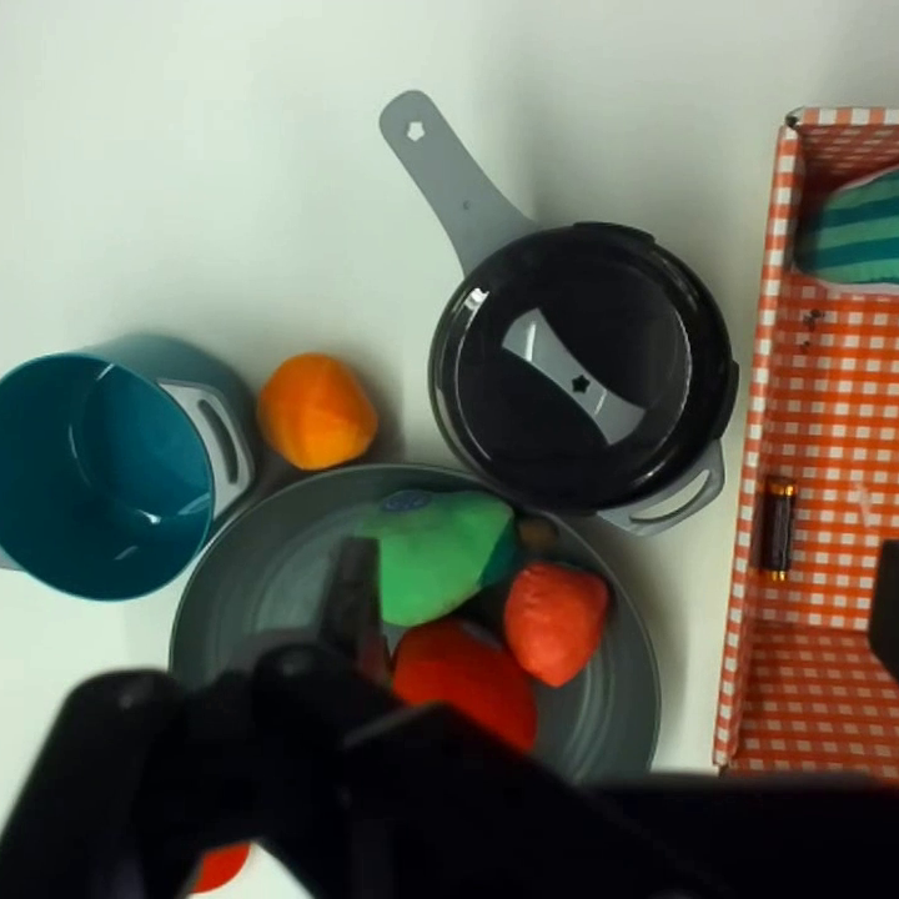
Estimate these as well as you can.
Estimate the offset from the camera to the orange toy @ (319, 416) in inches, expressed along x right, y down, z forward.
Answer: (-2.3, -0.6, 16.6)
